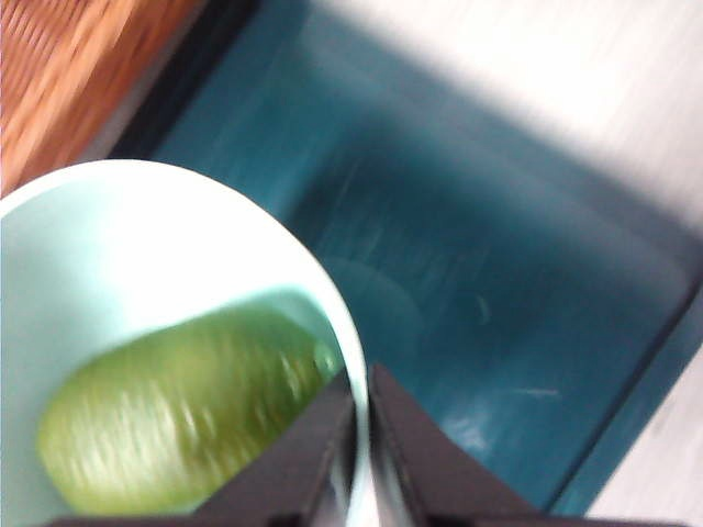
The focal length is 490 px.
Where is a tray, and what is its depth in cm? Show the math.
Position in the image: (494, 309)
Edge pixels: (171, 62), (661, 400)
Span in the image = √((661 − 171)² + (400 − 62)²) = 595 px
Actual span ≈ 27.1 cm
Depth = focal length × actual span ÷ span in the image = 490 × 27.1 ÷ 595 = 22.3 cm
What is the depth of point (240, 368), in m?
0.120
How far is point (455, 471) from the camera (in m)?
0.076
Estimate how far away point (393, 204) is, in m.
0.225
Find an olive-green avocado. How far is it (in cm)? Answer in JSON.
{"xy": [188, 412], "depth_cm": 11.5}
